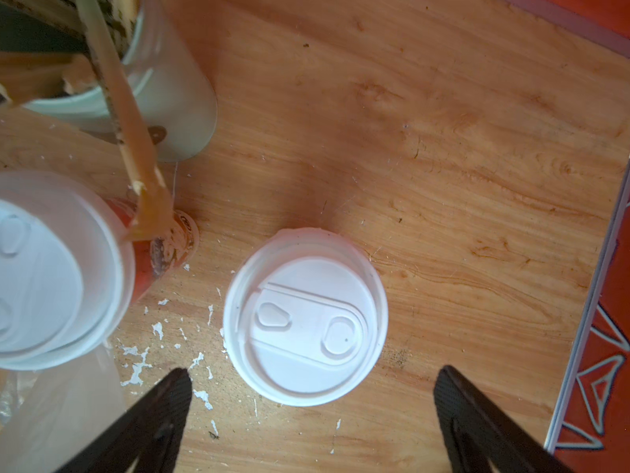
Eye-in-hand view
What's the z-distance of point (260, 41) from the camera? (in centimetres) I'd say 29.2 cm.
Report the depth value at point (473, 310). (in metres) Roughly 0.347 m from the viewpoint.
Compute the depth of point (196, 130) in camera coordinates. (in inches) Somewhere near 10.1 in.
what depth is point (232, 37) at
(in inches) Roughly 11.4 in from the viewpoint.
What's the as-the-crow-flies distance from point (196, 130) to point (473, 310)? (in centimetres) The distance is about 38.2 cm.
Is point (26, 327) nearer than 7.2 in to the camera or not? yes
